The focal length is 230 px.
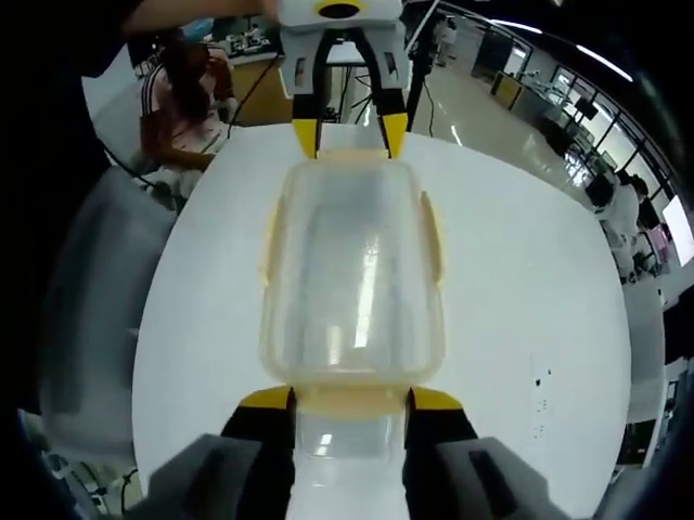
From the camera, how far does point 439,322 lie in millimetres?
251

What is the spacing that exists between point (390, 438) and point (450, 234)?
0.920 feet

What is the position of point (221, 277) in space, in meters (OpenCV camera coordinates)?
(-0.162, 0.001, 0.262)

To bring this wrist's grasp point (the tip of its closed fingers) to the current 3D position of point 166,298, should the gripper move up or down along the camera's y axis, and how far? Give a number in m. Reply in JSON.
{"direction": "up", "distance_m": 0.025}

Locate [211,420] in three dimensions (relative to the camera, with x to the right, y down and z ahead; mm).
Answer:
(-157, 167, 190)

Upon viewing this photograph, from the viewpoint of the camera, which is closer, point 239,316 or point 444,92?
point 239,316

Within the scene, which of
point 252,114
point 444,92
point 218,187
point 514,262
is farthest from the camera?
point 444,92

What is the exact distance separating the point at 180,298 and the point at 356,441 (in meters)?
0.280

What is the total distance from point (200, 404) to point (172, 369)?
0.059m

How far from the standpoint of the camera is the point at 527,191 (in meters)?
0.385

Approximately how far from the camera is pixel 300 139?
6.35 inches

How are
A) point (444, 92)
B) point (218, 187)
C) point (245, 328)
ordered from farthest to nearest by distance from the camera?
point (444, 92) > point (218, 187) > point (245, 328)

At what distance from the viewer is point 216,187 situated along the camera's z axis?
1.077ft

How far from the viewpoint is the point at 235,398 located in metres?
0.206

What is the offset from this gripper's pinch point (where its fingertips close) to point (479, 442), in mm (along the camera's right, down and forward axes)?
(32, -1, -77)

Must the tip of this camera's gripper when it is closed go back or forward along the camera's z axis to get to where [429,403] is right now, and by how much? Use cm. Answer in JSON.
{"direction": "back", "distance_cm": 4.3}

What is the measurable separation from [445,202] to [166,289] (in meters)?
0.449

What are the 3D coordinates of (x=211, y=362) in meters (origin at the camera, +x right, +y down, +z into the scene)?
(-0.159, 0.100, 0.219)

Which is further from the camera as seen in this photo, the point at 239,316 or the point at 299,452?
the point at 239,316

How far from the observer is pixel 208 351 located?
0.224 meters

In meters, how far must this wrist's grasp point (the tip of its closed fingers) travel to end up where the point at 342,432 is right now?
0.132

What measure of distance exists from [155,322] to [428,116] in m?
2.687

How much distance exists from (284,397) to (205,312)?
0.702ft

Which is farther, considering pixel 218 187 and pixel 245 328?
pixel 218 187

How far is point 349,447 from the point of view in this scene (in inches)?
7.58

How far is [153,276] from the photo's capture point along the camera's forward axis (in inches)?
10.50

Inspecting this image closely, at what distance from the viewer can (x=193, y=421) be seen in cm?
18.5
